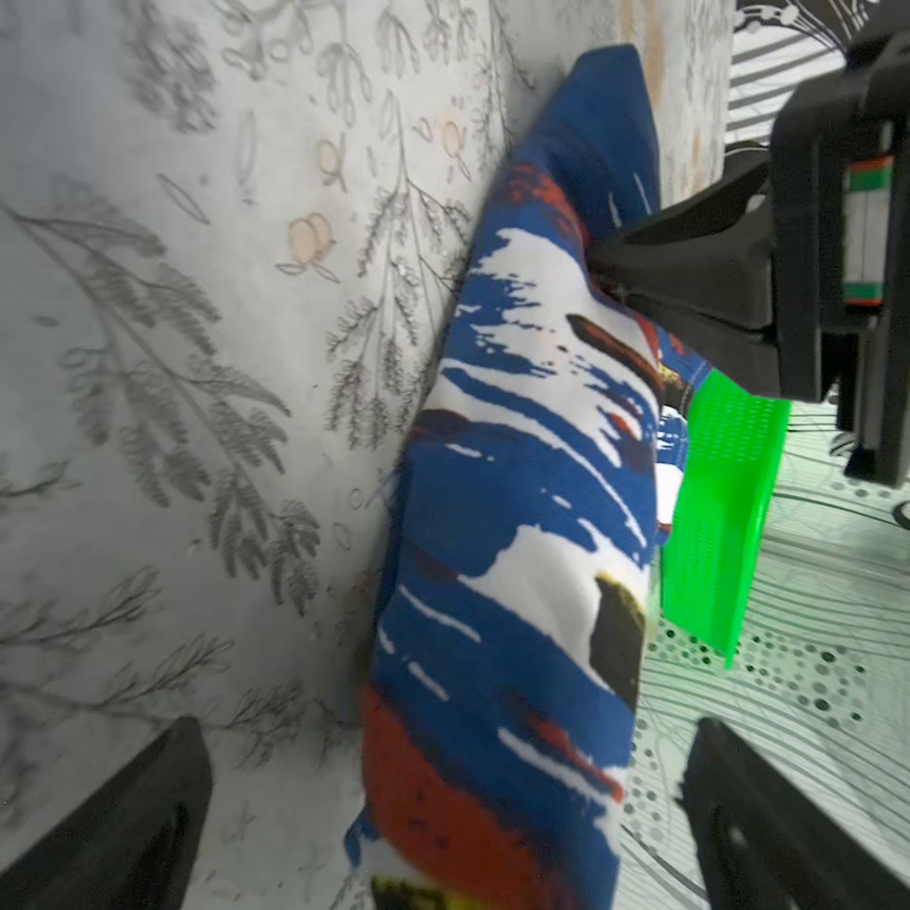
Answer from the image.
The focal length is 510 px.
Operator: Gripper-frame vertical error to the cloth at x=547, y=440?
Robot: Move the gripper 29 millimeters up.
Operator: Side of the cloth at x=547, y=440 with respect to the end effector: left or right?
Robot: The answer is right.
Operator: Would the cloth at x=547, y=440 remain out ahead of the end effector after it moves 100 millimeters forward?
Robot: No.
